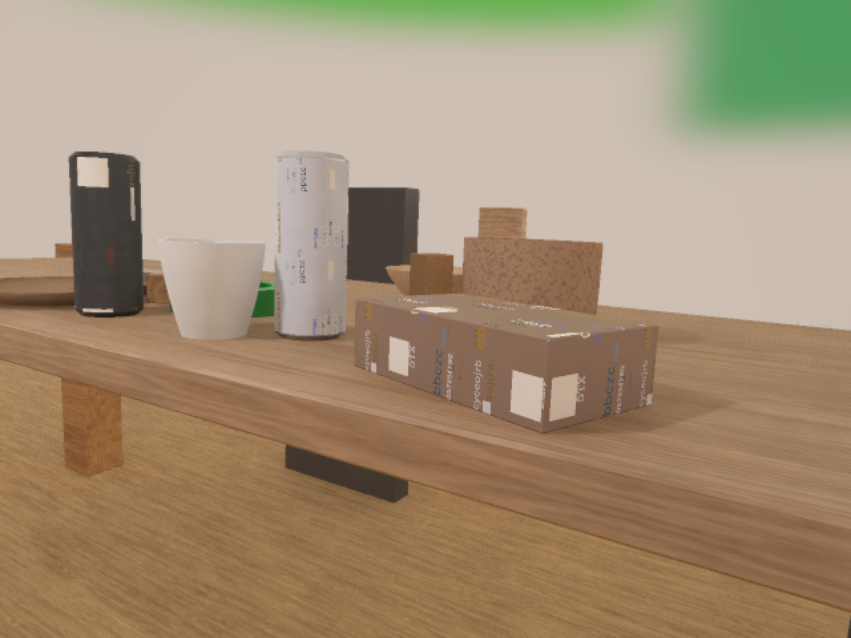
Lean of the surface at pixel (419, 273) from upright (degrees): 0°
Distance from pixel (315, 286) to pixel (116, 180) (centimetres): 20.3 cm
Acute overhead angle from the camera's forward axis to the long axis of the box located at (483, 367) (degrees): 39°
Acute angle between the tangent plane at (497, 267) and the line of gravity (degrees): 0°
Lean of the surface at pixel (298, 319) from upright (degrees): 0°
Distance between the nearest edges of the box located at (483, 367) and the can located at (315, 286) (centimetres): 7.7 cm
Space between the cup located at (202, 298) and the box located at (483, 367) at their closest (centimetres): 10.9 cm
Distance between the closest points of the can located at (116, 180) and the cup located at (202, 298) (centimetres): 7.5 cm
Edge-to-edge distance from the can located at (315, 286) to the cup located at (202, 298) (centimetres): 0.7 cm
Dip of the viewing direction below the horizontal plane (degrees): 8°
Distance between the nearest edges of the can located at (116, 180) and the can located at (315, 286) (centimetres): 14.4 cm
